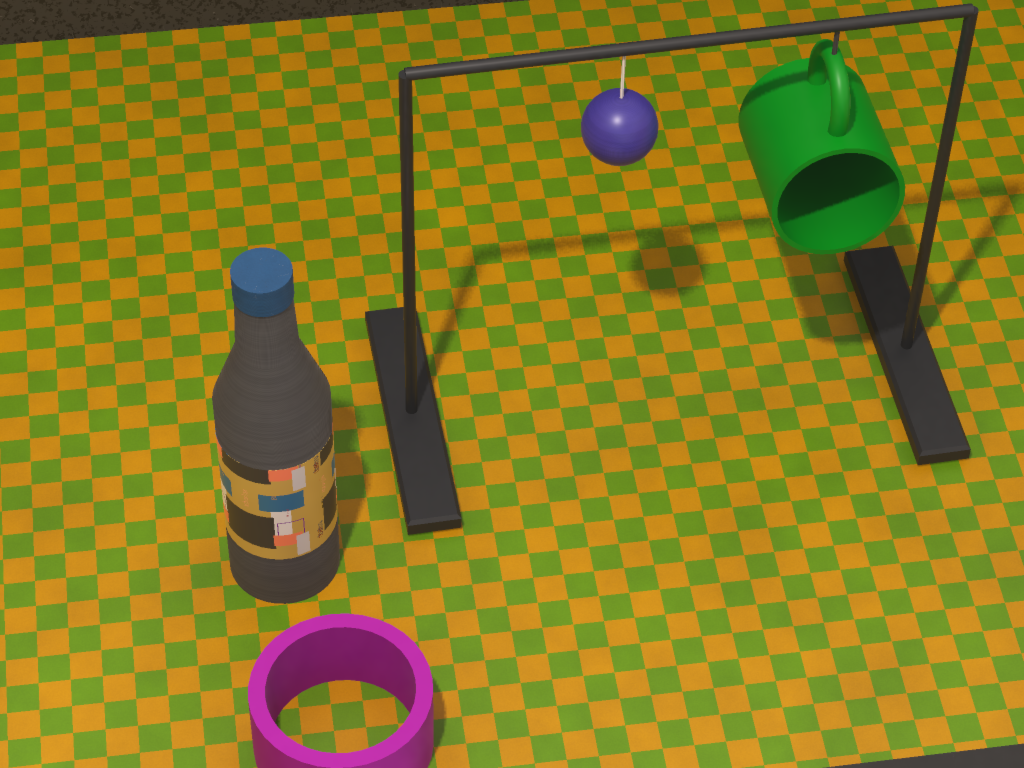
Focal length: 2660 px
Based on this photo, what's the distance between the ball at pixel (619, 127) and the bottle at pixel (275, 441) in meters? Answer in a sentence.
The distance of the ball at pixel (619, 127) from the bottle at pixel (275, 441) is about 0.2 m.

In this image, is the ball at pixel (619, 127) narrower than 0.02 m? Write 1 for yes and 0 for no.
0

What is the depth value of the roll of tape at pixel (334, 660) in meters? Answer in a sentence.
The z-distance from the camera to the roll of tape at pixel (334, 660) is 1.4 m.

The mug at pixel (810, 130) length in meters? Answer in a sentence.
Measured along its longest side, the mug at pixel (810, 130) is about 0.1 m.

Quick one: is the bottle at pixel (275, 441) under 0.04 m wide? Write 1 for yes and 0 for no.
0

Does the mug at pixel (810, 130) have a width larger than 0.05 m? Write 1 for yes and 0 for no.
1

